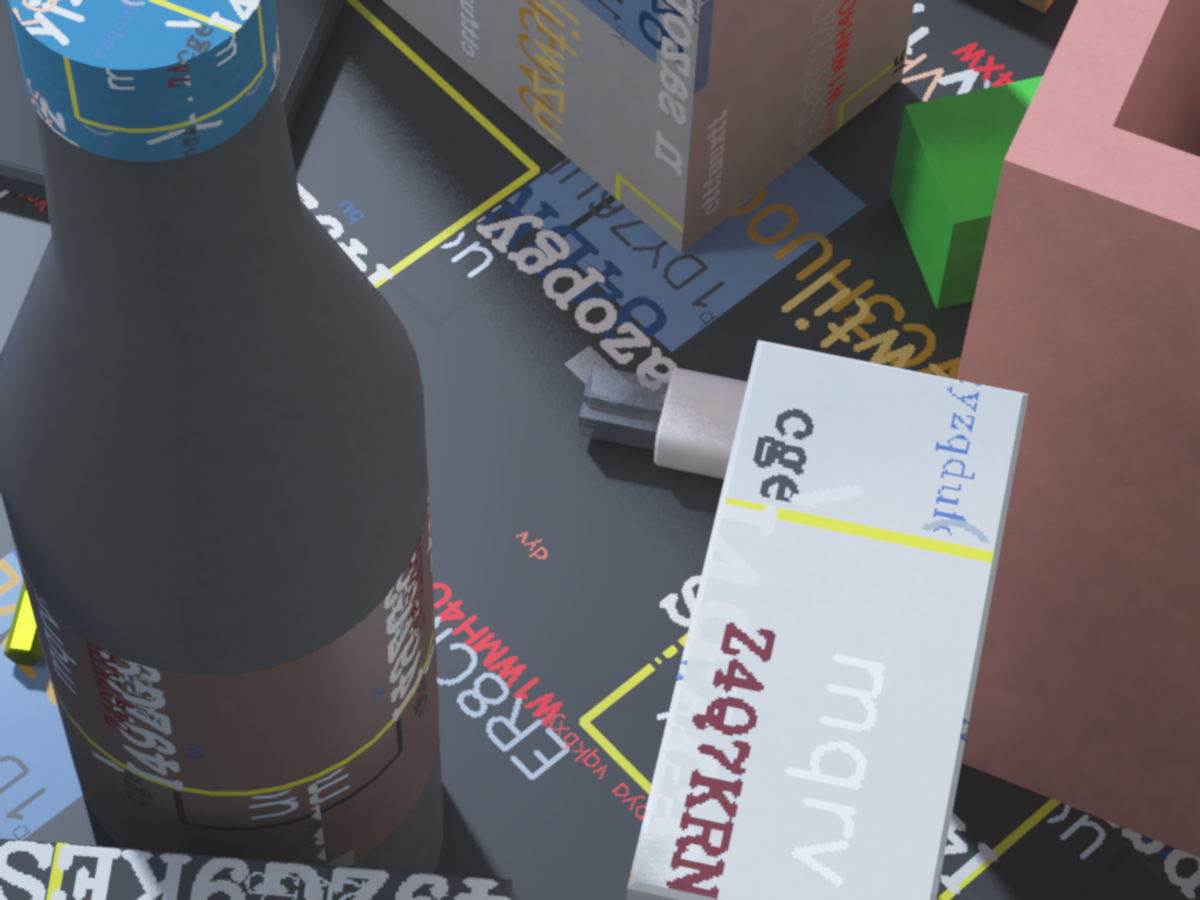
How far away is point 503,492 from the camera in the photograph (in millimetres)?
593

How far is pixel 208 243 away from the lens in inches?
15.06

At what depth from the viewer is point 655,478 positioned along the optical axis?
1.954 feet

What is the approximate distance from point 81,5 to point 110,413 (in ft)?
0.221

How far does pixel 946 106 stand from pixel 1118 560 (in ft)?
0.467

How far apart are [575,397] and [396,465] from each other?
175 millimetres

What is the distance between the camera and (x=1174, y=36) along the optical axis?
1.549 feet

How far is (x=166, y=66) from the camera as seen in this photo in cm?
35.3

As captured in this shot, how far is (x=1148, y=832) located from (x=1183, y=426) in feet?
0.409

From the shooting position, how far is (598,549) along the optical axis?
58.7cm

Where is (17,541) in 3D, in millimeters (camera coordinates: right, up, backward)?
(-81, -13, -443)

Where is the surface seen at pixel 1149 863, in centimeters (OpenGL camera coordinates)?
(9.6, -7.2, -55.7)

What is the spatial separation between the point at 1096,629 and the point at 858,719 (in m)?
0.120

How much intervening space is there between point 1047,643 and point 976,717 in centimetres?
3.4

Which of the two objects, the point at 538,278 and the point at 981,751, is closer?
the point at 981,751

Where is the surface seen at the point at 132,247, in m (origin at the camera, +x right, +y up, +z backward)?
(-0.056, 0.024, -0.382)

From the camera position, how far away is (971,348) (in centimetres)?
46.3

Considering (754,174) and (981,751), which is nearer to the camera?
(981,751)

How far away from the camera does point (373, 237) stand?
623 millimetres

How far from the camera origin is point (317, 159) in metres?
0.632
